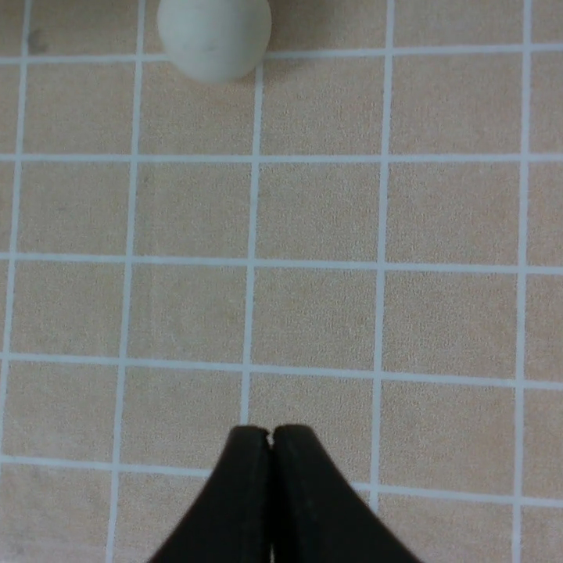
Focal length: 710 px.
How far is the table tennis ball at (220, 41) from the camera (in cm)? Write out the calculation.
Actual span ~ 3.7 cm
Edge pixels: (162, 41), (267, 41)
Apparent span = 267 - 162 = 105 px
Distance from the camera = focal length * actual span / apparent span = 710 * 3.7 / 105 = 25.0 cm
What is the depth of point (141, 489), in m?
0.267
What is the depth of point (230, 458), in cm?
10.1
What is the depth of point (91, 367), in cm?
27.3
